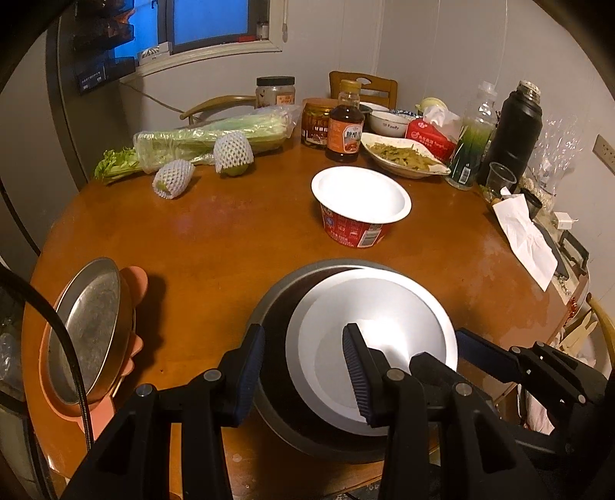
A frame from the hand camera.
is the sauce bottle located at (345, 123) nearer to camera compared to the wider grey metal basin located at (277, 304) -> No.
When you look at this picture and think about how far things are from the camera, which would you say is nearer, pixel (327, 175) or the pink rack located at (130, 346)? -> The pink rack located at (130, 346).
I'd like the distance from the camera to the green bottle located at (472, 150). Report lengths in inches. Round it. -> 12 inches.
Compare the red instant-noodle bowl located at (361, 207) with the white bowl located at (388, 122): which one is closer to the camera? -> The red instant-noodle bowl.
